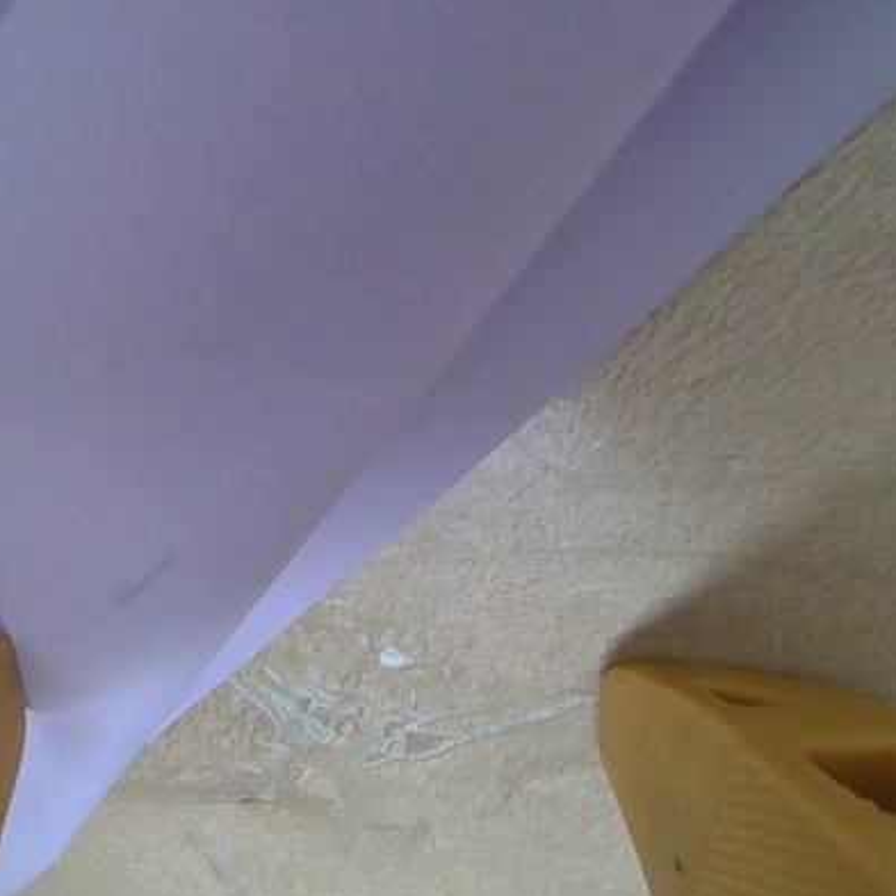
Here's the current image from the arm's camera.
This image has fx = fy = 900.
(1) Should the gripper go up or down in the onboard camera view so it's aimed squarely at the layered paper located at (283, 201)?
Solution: up
